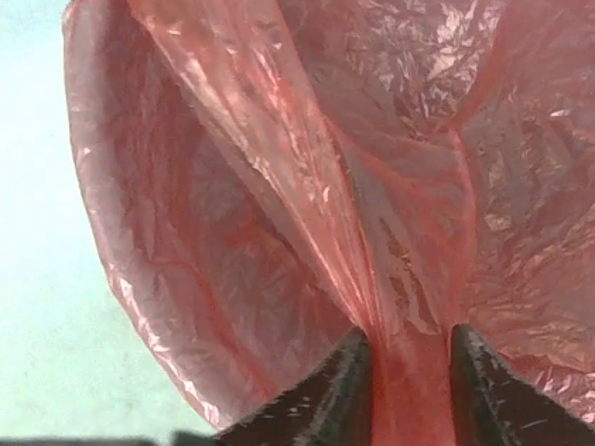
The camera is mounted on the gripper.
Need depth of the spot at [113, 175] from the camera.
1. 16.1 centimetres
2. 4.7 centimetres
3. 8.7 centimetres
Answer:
1.
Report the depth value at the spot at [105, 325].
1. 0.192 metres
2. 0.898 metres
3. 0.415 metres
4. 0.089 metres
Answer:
3.
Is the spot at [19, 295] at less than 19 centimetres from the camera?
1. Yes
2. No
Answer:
2.
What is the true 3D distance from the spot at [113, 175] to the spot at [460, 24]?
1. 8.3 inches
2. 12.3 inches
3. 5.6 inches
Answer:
3.
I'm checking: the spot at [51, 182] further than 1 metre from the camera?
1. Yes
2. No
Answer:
2.
